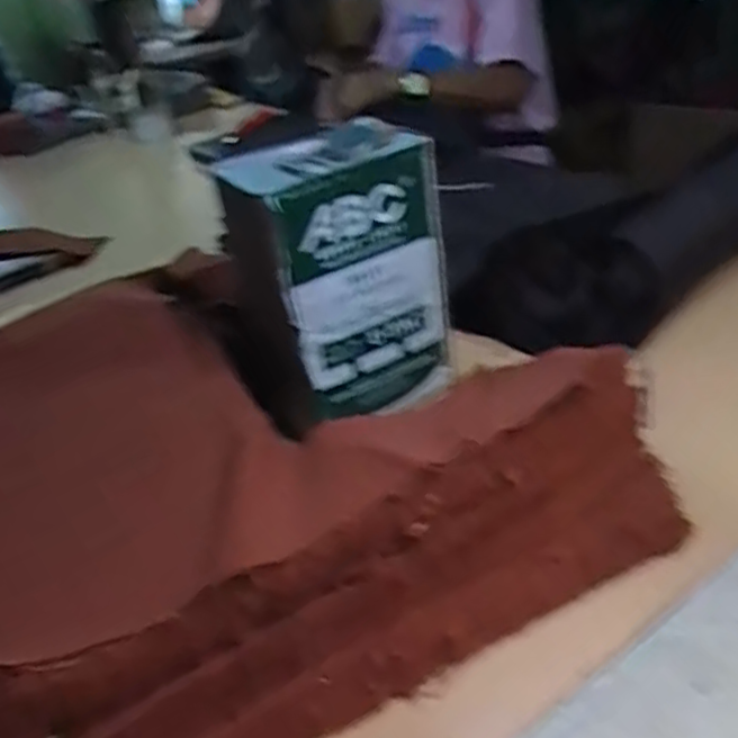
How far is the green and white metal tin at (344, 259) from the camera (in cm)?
67.2
